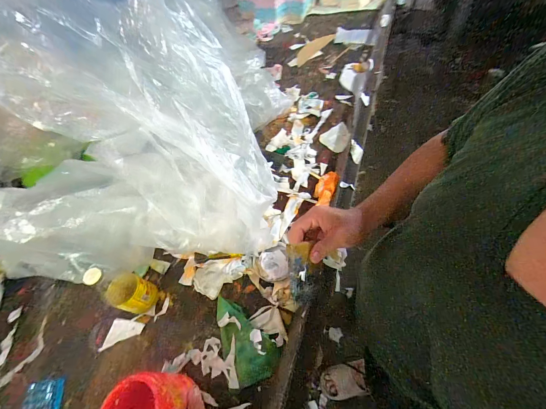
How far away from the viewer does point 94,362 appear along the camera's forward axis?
1.720 feet

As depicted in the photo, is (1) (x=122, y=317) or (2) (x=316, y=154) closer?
(1) (x=122, y=317)

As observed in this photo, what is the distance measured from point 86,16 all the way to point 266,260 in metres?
0.51

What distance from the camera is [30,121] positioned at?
47.7 cm

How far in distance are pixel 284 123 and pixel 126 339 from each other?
0.72m

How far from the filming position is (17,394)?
523 millimetres

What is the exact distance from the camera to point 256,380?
1.542 ft

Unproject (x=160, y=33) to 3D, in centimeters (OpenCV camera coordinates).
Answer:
(-16.1, -24.6, 37.0)

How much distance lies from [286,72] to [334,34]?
0.34m

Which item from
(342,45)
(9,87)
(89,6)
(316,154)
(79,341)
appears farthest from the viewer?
(342,45)

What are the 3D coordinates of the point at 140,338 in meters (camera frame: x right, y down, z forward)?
(-0.277, 0.281, 0.541)

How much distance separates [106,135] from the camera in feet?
1.57

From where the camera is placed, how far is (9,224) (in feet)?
1.33

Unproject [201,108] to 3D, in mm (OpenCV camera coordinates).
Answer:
(-113, -152, 409)

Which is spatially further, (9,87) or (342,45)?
(342,45)

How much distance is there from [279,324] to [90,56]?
0.55 meters

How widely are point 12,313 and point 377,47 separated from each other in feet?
4.90

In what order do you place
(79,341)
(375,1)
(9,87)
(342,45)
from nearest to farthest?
1. (9,87)
2. (79,341)
3. (342,45)
4. (375,1)

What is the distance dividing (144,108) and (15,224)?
27.2cm

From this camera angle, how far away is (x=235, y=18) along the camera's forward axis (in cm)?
141.5

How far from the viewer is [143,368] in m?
0.51

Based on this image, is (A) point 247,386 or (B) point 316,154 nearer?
(A) point 247,386

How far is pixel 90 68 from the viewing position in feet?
1.26
